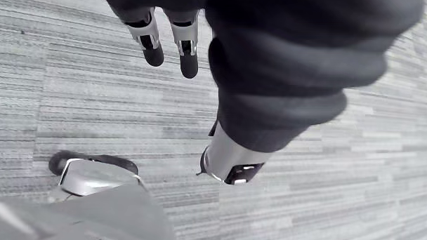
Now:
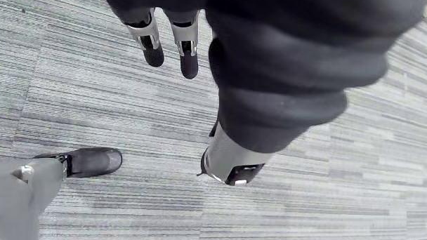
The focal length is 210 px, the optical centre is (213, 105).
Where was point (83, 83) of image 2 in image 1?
[93, 96]
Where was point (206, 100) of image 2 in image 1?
[207, 99]
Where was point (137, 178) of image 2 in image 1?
[156, 180]
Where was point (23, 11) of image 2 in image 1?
[22, 33]
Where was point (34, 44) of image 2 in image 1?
[39, 64]
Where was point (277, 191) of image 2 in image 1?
[281, 173]
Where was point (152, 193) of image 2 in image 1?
[172, 191]
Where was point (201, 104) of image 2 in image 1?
[204, 103]
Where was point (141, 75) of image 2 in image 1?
[146, 82]
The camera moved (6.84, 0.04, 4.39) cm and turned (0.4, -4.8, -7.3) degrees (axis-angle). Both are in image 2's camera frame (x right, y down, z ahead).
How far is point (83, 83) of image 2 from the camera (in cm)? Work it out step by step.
In image 1: (93, 96)
Lens distortion: small
Without the rotation = (93, 96) rotated by (-0.4, 4.8, 7.3) degrees = (117, 84)
Disparity in x = 117 - 83 = 34 px
Pixels from centre = 117 - 213 = -96 px
Depth = (focal length * move right - pixels from centre * move ahead) / disparity = (210 * 6.84 - (-96) * 4.39) / 34 = (1436.4 - (-421.44)) / 34 = 1857.84 / 34 = 54.6 cm
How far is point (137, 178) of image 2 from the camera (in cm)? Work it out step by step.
In image 1: (156, 180)
Lens distortion: small
Without the rotation = (156, 180) rotated by (-0.4, 4.8, 7.3) degrees = (165, 173)
Disparity in x = 165 - 137 = 28 px
Pixels from centre = 165 - 213 = -48 px
Depth = (focal length * move right - pixels from centre * move ahead) / disparity = (210 * 6.84 - (-48) * 4.39) / 28 = (1436.4 - (-210.72)) / 28 = 1647.12 / 28 = 58.8 cm
